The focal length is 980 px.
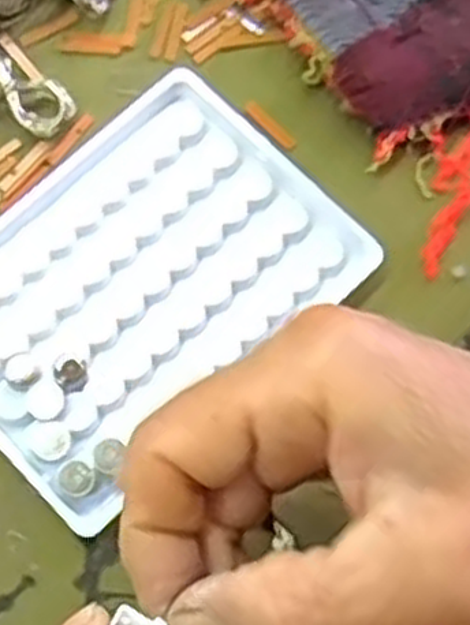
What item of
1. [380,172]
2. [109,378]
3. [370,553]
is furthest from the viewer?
[380,172]

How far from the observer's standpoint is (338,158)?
33.4cm

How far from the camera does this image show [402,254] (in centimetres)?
32.3

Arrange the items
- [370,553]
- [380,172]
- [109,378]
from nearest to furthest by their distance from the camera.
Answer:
[370,553]
[109,378]
[380,172]

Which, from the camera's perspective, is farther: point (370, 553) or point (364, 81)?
point (364, 81)

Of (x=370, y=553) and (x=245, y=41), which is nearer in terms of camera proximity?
(x=370, y=553)

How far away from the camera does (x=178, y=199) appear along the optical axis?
32.1 cm

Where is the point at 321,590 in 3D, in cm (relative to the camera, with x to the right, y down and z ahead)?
(1.6, 5.3, 18.7)

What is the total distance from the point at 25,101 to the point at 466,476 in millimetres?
201

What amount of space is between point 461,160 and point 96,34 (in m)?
0.130

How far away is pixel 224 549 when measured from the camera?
0.215 m

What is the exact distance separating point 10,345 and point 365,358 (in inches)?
5.62

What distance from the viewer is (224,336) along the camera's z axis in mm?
307

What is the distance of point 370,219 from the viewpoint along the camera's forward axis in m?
0.326

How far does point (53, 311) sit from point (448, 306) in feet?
0.411

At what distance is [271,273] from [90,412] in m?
0.073

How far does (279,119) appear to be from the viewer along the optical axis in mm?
337

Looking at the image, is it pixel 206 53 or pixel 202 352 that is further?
pixel 206 53

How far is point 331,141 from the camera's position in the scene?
33.6 cm

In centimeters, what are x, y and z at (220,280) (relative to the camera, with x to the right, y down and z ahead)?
(-0.5, -1.0, 31.3)

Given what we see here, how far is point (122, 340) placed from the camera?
1.000 feet

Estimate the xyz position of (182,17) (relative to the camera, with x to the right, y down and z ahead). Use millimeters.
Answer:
(-19, -102, 343)
